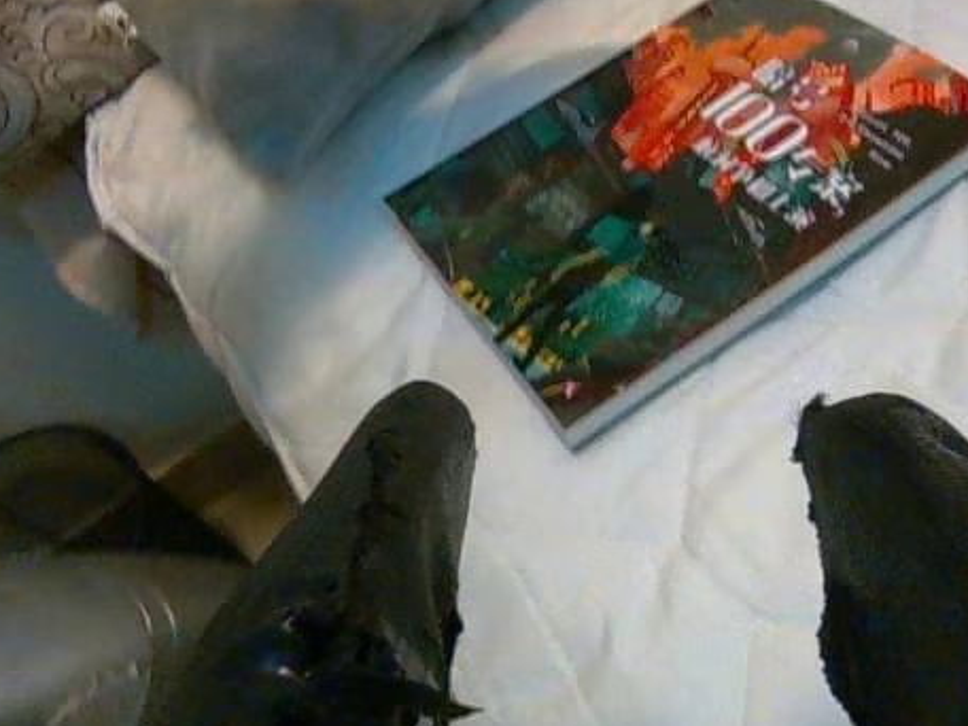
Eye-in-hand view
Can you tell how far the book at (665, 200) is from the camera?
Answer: Approximately 339 millimetres
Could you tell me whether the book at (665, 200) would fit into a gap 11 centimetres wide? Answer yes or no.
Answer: No
